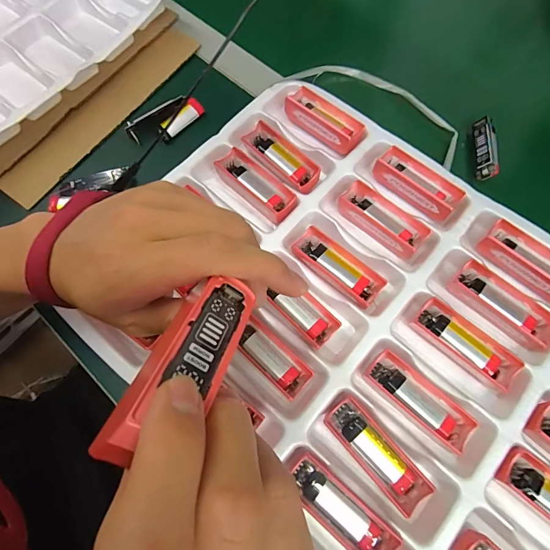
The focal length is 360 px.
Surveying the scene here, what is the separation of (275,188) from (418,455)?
0.795 feet

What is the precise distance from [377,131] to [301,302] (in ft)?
0.60

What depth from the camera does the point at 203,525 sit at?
3.31 inches

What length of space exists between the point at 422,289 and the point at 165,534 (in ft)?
0.85

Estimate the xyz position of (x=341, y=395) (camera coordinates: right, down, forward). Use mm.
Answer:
(49, 89, 263)

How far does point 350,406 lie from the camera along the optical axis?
270mm

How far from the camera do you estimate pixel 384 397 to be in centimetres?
27.8

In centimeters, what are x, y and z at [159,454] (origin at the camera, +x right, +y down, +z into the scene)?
(-2.8, 4.4, 8.7)

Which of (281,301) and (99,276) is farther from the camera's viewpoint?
(281,301)

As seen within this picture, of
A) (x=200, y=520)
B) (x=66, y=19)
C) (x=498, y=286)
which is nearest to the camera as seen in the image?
(x=200, y=520)

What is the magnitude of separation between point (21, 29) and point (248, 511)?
1.706 feet

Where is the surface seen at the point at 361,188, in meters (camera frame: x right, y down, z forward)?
(0.077, -0.077, 0.320)

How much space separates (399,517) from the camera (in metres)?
0.25

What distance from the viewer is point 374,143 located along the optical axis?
0.34 m

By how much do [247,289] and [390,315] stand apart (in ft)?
0.55

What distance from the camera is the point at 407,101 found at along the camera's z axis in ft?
1.26

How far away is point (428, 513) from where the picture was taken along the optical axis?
0.25 meters

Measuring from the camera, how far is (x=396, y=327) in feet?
0.98

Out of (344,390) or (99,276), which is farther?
(344,390)

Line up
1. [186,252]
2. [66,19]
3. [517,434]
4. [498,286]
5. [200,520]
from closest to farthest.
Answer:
[200,520] → [186,252] → [517,434] → [498,286] → [66,19]

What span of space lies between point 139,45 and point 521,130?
0.89 m

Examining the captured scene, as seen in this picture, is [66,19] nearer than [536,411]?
No

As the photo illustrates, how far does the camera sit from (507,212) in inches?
12.02
